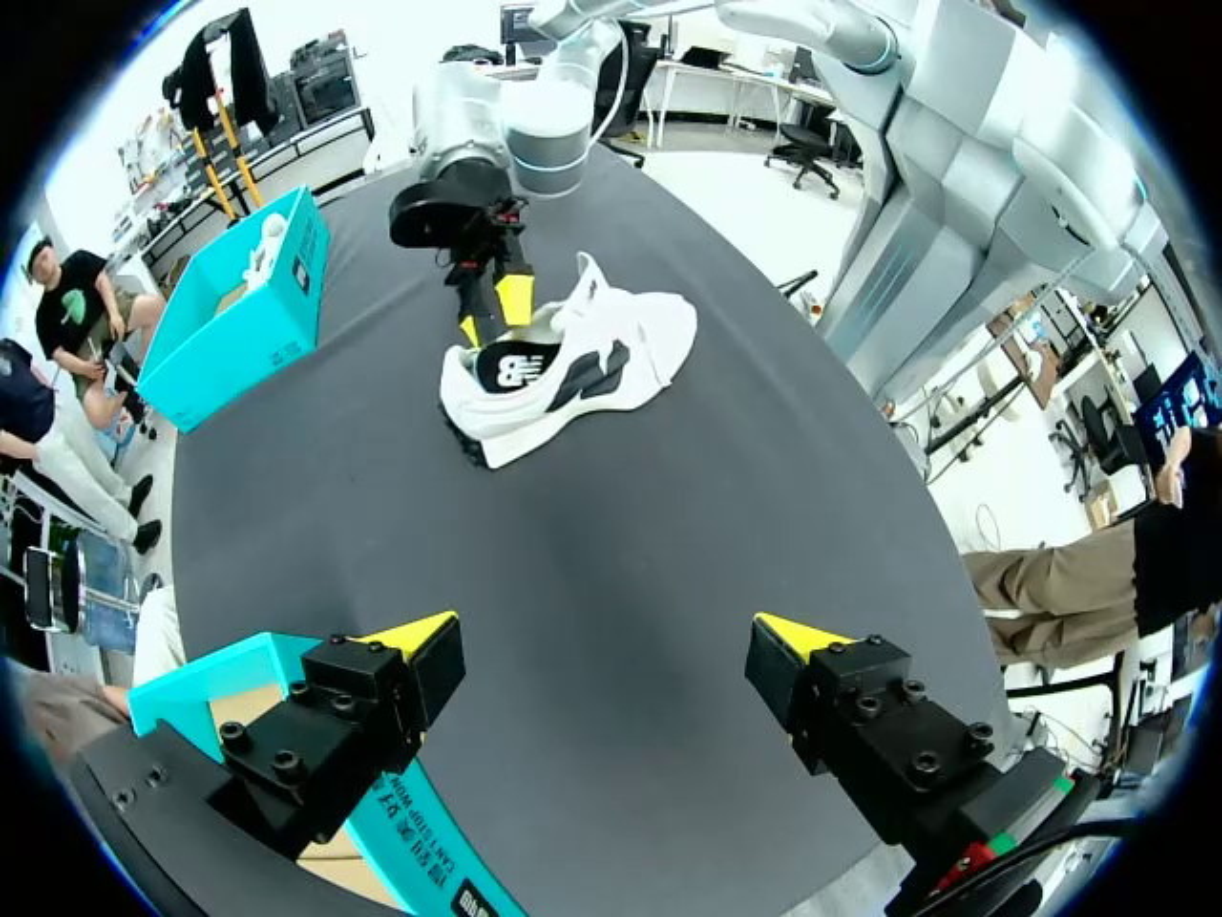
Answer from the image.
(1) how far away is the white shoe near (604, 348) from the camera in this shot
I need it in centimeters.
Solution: 36.0 cm
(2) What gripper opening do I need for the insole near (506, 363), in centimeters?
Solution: 6.3 cm
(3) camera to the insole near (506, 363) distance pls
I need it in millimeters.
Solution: 339 mm
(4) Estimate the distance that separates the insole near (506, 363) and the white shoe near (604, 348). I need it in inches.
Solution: 3.5 in
